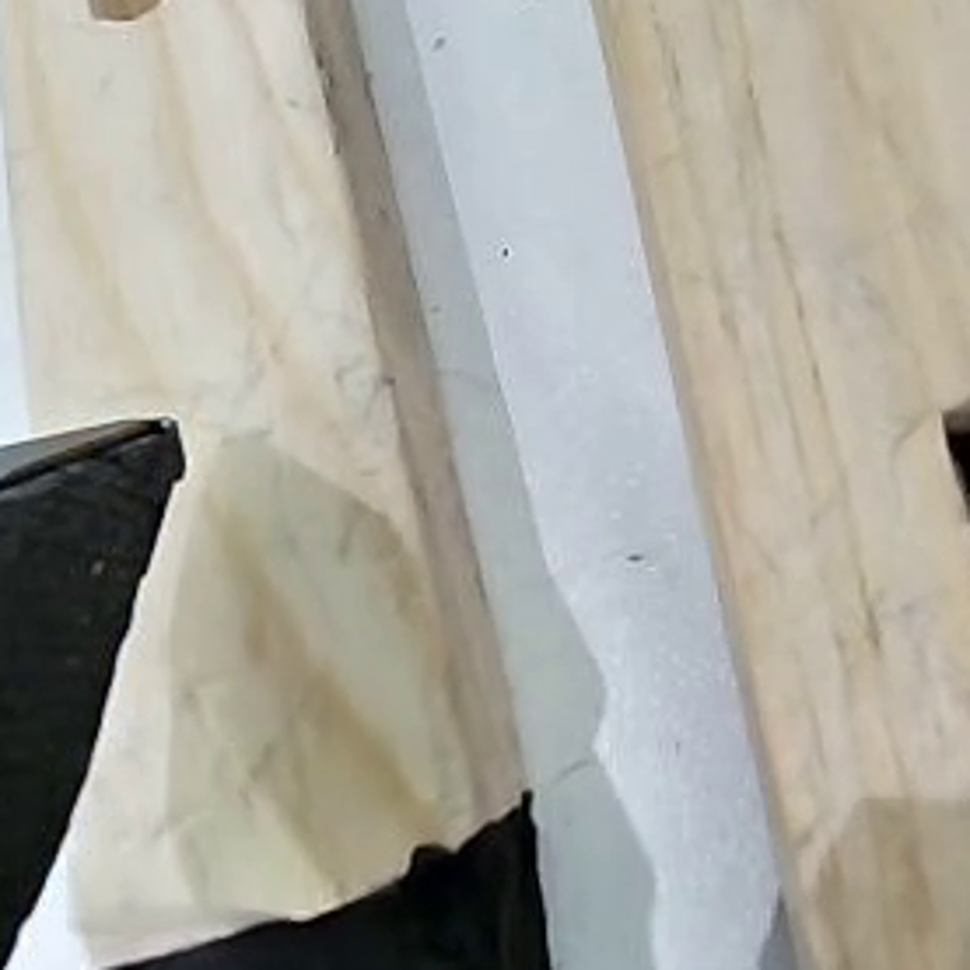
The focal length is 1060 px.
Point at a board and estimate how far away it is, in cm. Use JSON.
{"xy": [306, 726], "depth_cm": 9.8}
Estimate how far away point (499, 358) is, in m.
0.13
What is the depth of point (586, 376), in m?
0.13
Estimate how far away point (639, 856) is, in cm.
11.1
